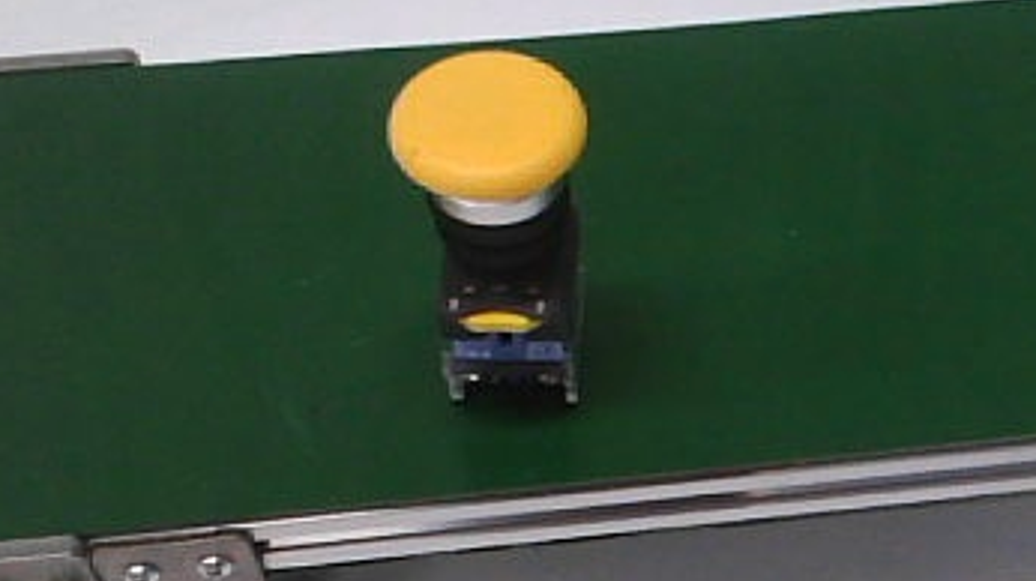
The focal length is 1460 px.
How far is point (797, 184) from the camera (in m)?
0.377
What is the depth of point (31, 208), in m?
0.368
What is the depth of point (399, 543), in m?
0.330
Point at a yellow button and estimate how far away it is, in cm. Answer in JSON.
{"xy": [489, 124], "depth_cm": 28.4}
